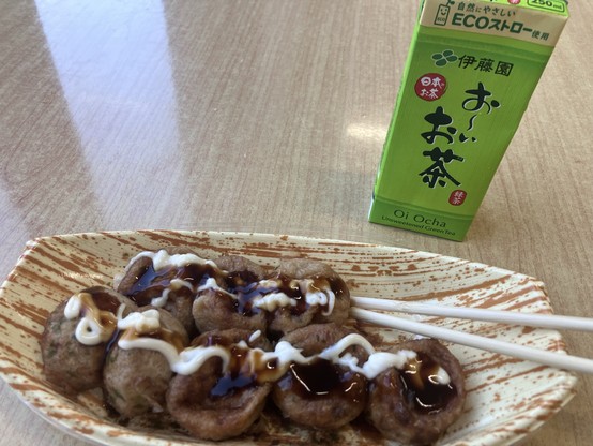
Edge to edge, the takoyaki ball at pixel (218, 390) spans 4.7 cm.
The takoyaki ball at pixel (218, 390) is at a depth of 27.5 cm.
